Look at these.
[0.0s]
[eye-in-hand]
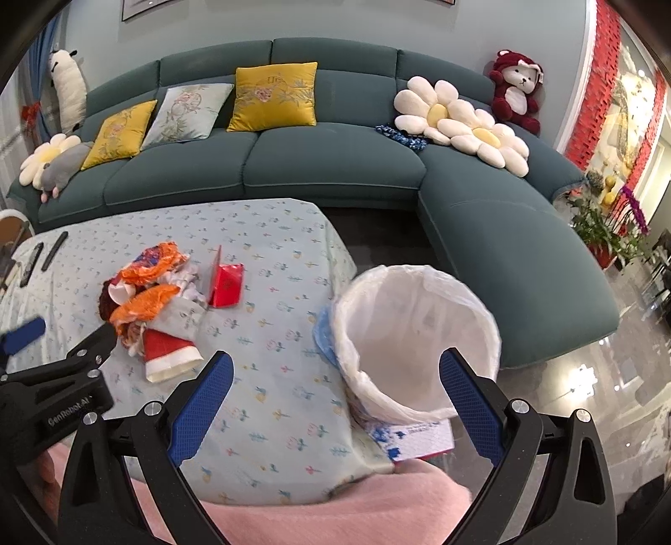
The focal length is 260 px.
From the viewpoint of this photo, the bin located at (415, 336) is 49.9 cm away.
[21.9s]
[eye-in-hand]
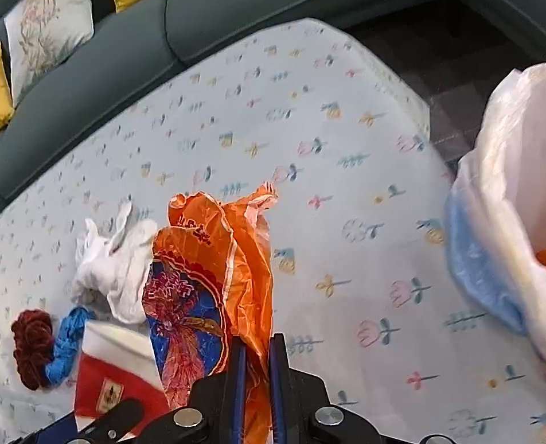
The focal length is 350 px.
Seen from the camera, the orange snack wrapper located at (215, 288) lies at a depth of 12.6 cm.
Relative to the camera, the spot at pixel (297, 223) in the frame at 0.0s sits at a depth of 52.0 cm.
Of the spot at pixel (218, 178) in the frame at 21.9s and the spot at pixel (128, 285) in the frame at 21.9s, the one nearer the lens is the spot at pixel (128, 285) in the frame at 21.9s.
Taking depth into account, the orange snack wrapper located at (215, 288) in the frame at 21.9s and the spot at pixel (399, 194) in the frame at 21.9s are 15.1 cm apart.
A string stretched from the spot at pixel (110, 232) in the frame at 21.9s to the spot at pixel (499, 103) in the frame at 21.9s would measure 35.2 cm.
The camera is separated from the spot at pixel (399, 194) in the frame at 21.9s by 22.6 cm.
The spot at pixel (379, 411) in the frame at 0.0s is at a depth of 29.3 cm.
